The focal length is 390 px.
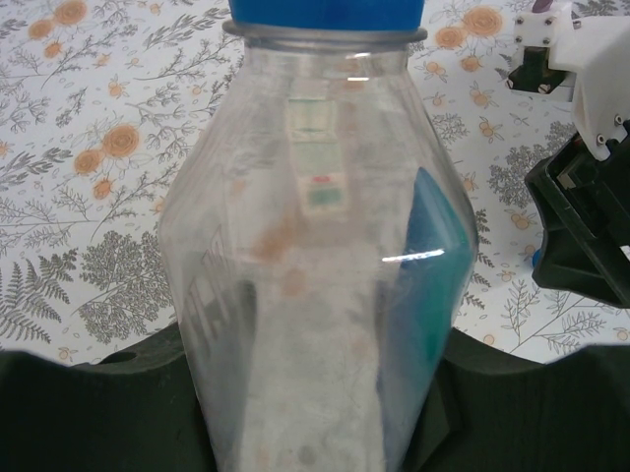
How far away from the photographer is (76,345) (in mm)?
351

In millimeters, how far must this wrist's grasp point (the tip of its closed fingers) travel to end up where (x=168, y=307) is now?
247

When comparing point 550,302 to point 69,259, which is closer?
point 550,302

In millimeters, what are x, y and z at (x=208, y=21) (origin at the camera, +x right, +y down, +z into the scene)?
(-120, -251, 444)

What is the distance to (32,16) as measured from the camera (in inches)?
18.48

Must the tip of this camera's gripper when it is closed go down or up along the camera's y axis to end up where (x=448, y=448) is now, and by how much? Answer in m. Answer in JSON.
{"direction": "down", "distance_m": 0.020}

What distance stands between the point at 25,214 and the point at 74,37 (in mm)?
223

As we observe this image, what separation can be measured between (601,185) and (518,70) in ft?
0.25

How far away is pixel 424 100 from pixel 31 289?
0.43 m

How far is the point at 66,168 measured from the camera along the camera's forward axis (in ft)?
1.33

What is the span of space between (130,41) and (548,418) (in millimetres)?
529

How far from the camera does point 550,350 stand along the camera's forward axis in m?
0.32

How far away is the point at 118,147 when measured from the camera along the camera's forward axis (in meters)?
0.41

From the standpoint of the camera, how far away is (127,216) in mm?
383

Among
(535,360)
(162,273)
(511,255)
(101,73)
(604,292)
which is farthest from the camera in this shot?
(101,73)

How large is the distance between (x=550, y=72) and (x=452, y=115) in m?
0.19

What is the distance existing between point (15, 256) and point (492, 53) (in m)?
0.53

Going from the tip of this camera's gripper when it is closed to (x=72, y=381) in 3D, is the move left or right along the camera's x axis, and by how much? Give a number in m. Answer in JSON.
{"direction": "left", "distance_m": 0.028}

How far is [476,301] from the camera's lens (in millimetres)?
331

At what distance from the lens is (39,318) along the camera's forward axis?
0.36m

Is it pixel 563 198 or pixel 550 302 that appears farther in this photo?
pixel 550 302

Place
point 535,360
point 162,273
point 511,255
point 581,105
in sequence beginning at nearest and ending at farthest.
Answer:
1. point 581,105
2. point 535,360
3. point 511,255
4. point 162,273

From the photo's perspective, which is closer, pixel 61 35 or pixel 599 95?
pixel 599 95

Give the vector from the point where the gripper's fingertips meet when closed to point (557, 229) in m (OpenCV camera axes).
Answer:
(0.154, -0.023, 0.091)

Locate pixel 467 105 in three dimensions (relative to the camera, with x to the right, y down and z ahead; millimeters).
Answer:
(156, -132, 385)

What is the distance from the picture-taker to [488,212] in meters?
0.35

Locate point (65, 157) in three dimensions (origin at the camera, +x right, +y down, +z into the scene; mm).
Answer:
(-263, -85, 408)
